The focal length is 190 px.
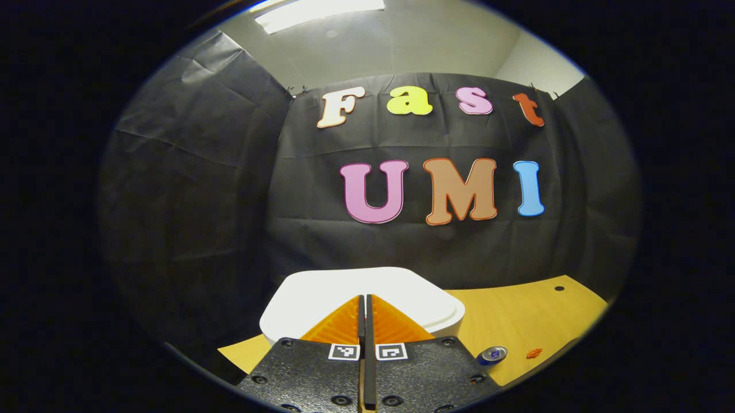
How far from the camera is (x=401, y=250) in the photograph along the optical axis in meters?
0.759

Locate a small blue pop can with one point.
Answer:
(492, 355)

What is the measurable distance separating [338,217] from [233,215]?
0.473m

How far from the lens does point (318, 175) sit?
852 mm

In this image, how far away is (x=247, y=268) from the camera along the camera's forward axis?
0.659 metres

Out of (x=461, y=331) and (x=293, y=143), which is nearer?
(x=461, y=331)

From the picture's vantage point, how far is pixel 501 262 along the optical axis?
629 millimetres

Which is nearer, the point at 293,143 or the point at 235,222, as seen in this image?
the point at 235,222

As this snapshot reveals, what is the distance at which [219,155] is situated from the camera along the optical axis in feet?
1.635

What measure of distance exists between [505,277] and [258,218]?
48.57 inches

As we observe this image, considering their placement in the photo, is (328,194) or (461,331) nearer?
(461,331)

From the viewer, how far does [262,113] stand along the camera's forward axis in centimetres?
72.1

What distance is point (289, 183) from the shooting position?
88.5cm

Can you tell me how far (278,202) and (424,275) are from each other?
84.1 centimetres

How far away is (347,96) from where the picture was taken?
0.875 meters

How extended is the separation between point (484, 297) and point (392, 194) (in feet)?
2.021

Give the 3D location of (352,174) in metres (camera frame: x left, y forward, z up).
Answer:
(0.068, 0.803, 0.174)

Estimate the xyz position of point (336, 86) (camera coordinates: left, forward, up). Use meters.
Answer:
(0.202, 0.913, 0.895)
